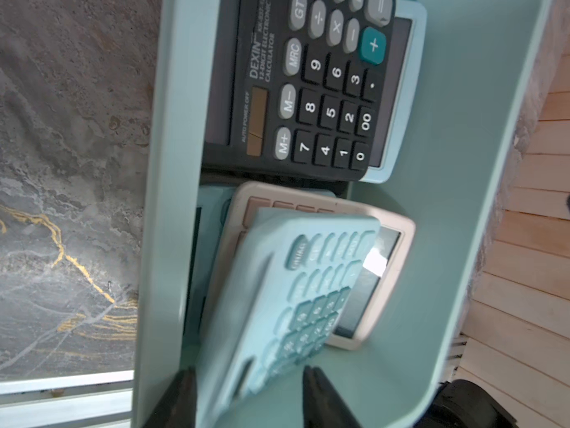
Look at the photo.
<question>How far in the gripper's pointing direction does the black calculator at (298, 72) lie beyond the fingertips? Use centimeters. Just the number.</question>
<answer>11.0</answer>
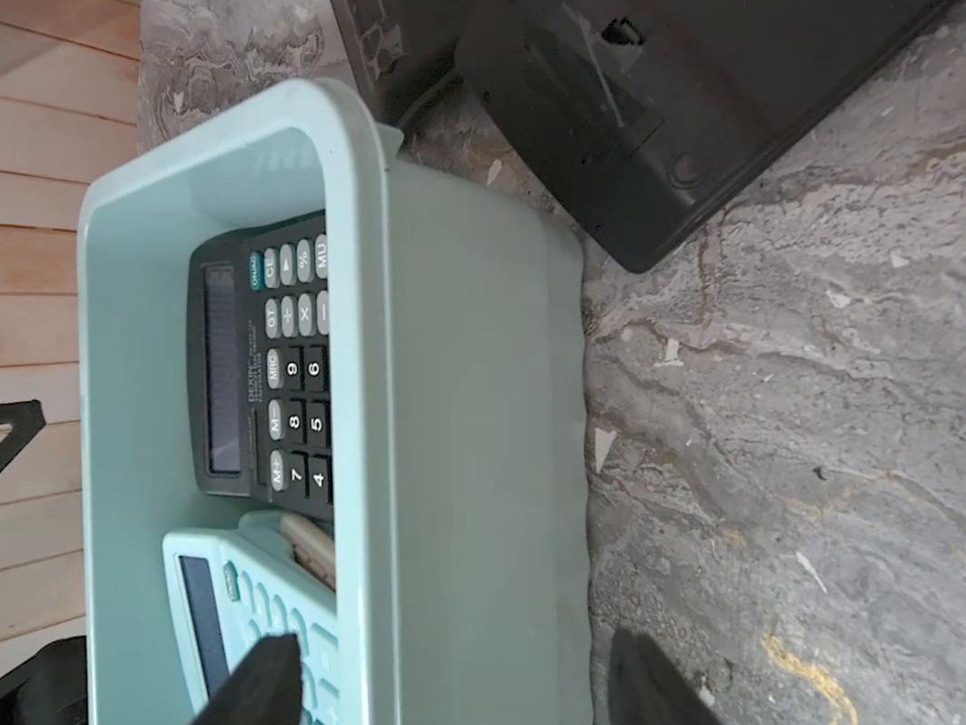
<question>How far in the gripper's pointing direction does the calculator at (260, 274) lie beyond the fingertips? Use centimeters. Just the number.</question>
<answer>19.6</answer>
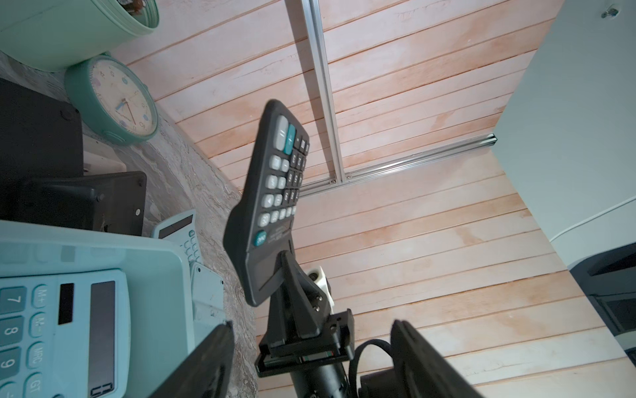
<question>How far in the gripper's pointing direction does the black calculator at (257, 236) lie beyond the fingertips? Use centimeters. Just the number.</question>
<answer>6.6</answer>
